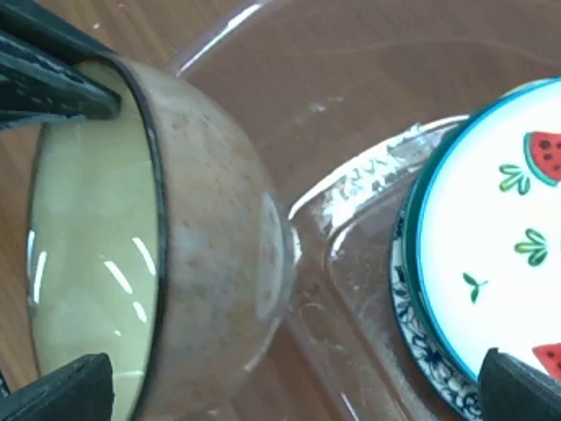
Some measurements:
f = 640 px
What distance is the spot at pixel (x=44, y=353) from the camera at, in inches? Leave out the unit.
10

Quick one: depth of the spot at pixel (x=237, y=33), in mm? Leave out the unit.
325

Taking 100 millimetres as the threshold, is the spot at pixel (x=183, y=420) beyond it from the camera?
yes

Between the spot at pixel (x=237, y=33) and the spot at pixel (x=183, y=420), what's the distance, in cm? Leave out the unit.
20

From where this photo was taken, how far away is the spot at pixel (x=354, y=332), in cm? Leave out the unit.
42

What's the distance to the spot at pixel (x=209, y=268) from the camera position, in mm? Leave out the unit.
169

